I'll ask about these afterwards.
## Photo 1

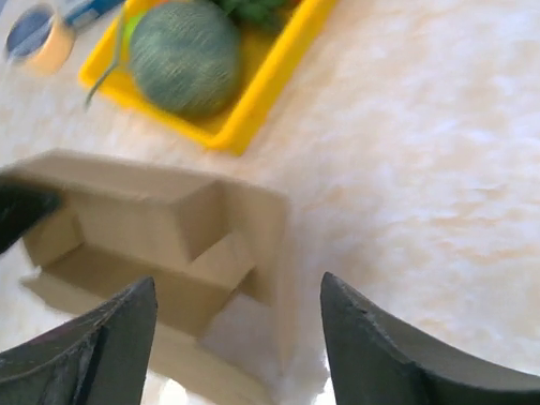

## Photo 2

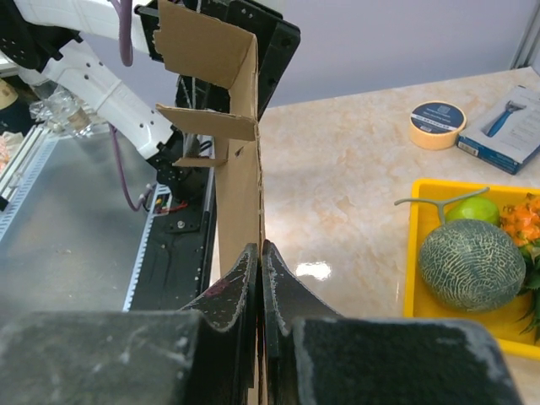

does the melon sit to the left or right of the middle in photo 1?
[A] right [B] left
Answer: [B]
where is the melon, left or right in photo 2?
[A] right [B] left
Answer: [A]
